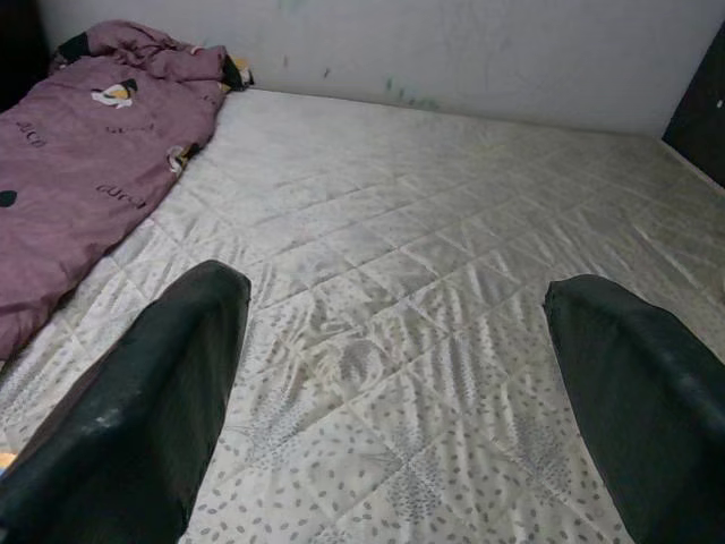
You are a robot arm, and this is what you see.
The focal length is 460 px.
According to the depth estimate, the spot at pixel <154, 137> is 37.9 inches from the camera.
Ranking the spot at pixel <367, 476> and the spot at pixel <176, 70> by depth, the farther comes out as the spot at pixel <176, 70>.
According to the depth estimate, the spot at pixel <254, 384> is 21.5 inches from the camera.
